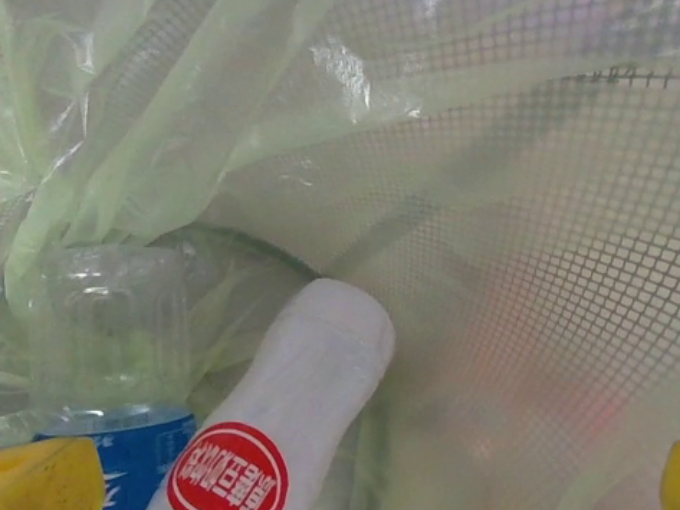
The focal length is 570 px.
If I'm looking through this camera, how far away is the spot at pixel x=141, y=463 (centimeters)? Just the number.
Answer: 21.8
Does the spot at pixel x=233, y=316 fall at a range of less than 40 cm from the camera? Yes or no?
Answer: yes
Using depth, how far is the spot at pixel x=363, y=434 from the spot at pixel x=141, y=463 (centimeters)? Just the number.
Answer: 11.8
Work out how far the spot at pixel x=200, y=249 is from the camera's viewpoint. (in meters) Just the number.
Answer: 0.303
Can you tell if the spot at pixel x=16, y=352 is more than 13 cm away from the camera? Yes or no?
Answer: yes
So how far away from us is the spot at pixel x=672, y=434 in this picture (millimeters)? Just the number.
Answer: 140
